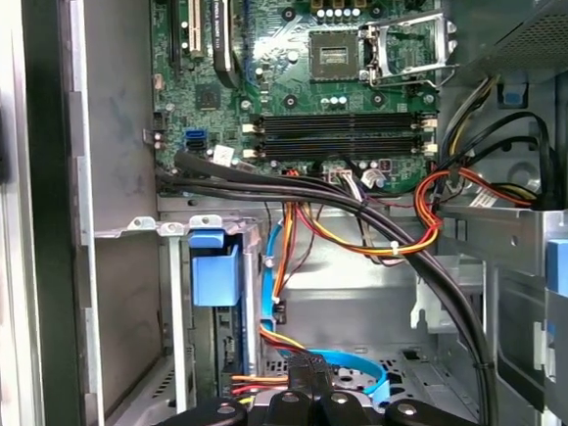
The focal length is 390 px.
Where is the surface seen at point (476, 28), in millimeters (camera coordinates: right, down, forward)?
(137, -131, 273)

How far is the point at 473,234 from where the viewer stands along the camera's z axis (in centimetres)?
27.1

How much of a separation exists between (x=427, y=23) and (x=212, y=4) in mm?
182

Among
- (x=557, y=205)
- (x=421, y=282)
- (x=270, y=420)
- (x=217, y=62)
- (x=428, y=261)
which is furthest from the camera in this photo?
(x=557, y=205)

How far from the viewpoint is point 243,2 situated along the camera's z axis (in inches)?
12.44

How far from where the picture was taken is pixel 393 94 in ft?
1.100

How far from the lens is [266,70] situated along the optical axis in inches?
13.35

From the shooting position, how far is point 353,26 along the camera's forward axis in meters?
0.334

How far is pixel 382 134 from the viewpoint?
336 millimetres

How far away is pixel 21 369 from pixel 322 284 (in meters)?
0.309

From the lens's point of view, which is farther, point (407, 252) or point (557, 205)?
point (557, 205)

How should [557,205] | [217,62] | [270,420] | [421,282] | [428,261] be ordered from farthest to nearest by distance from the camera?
[557,205] > [421,282] > [217,62] > [428,261] > [270,420]

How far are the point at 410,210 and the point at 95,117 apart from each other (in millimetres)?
255

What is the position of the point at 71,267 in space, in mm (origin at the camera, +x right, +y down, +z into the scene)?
(-105, 27, 189)

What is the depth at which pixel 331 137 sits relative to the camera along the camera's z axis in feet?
1.095

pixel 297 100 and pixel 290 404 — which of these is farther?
pixel 297 100

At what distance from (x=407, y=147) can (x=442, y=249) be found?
0.092m

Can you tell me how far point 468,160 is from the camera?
13.23 inches

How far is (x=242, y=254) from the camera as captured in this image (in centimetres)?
21.7

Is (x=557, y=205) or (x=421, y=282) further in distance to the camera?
(x=557, y=205)

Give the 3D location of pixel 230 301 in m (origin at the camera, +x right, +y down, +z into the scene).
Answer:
(-0.028, 0.046, 0.203)

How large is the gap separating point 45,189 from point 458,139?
0.312m

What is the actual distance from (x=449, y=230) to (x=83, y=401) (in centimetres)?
27.9
